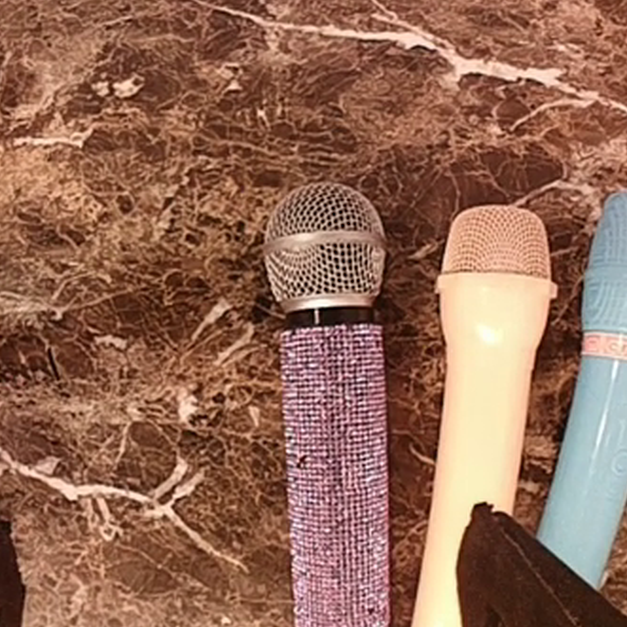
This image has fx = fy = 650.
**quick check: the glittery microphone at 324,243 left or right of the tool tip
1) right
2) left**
1

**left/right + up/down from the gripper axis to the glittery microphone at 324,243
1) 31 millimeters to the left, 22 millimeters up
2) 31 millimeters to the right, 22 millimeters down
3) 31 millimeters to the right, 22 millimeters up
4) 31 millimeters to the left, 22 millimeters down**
2

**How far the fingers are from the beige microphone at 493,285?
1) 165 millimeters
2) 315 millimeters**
1

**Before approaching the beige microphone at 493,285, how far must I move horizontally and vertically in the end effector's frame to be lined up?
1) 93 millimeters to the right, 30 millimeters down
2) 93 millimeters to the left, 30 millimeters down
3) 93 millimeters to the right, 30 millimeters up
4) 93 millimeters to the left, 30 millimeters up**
1

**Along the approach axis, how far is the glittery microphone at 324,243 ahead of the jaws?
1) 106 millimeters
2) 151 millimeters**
2

